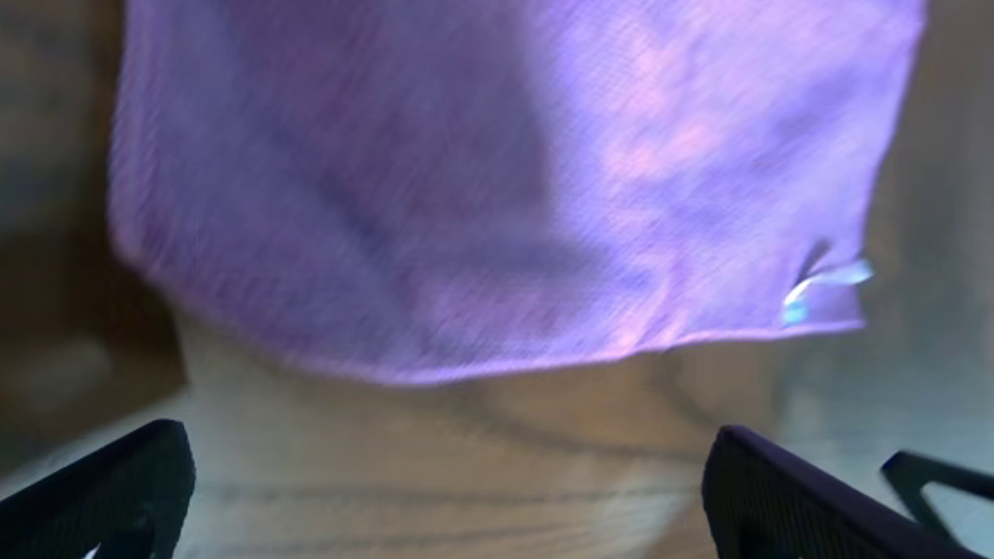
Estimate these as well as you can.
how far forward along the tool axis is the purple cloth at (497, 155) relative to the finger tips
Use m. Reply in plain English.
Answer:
About 0.063 meters, forward only.
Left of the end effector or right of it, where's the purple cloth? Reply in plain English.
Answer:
Right, judging by the image.
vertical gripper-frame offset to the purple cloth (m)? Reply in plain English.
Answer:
0.033 meters up in the wrist view.
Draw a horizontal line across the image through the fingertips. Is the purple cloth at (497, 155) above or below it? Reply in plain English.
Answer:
In the image, the purple cloth at (497, 155) is above the fingertips.
